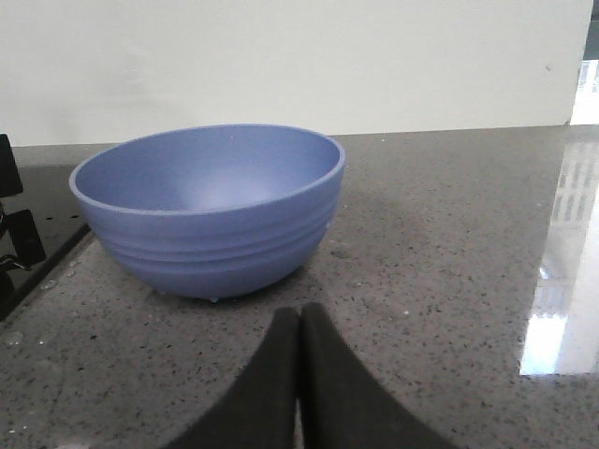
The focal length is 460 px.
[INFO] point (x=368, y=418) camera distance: 2.7 inches
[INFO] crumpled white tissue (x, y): not visible
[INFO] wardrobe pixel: not in the image
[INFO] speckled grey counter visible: true
